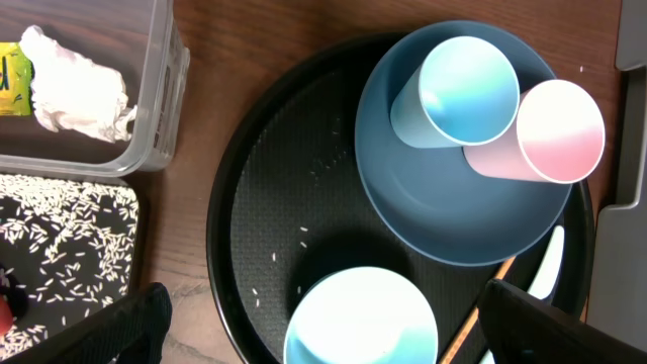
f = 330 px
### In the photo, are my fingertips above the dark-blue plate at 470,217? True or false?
False.

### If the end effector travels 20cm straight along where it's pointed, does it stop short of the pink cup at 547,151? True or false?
false

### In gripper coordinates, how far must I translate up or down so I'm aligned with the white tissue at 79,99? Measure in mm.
The up/down offset of the white tissue at 79,99 from the tool axis, in gripper coordinates, is 23mm up.

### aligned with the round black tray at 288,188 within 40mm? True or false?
false

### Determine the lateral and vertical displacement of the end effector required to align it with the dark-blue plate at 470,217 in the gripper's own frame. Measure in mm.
The alignment correction needed for the dark-blue plate at 470,217 in the end effector's frame is 135mm to the right and 91mm down.

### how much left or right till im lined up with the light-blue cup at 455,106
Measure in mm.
Roughly 109mm to the right for the light-blue cup at 455,106.

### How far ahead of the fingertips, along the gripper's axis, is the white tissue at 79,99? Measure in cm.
Roughly 17cm.

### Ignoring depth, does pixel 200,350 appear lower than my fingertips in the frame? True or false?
True.

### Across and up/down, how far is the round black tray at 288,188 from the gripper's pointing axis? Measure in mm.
The in-plane displacement from the gripper axis to the round black tray at 288,188 amounts to 32mm to the left and 58mm down.

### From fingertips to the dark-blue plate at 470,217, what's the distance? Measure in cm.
That's about 25cm.

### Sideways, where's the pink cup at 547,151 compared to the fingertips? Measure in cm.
17cm to the right or so.

